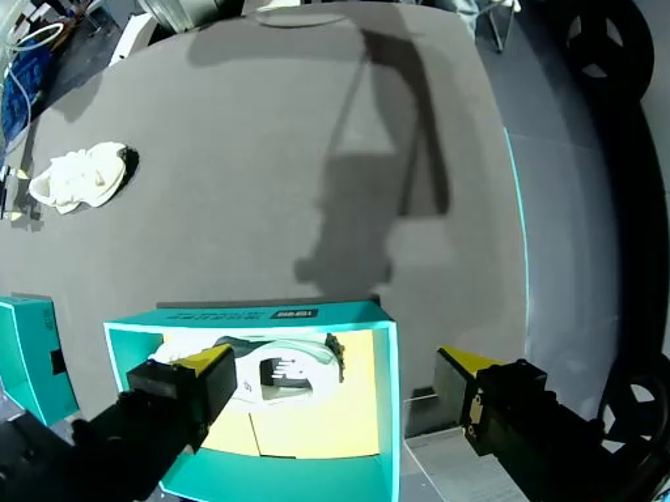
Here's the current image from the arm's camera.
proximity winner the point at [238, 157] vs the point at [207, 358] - The point at [207, 358]
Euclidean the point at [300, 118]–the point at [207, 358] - 414 mm
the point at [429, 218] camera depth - 409 mm
